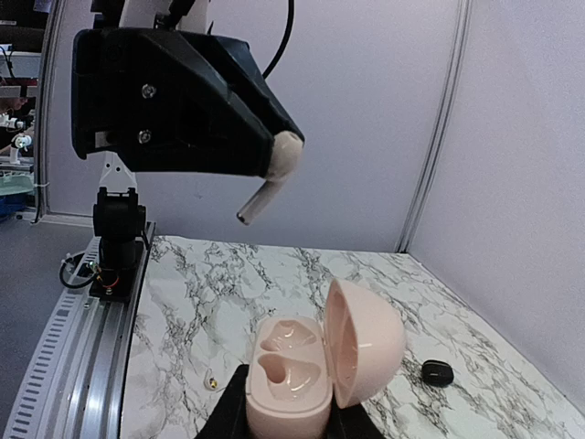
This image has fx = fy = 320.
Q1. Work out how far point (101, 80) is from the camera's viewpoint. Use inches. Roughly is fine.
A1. 4

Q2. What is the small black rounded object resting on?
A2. The marble-patterned tabletop

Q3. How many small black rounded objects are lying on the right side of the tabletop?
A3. One

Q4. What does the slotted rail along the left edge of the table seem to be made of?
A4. It seems to be made of metal, probably aluminium.

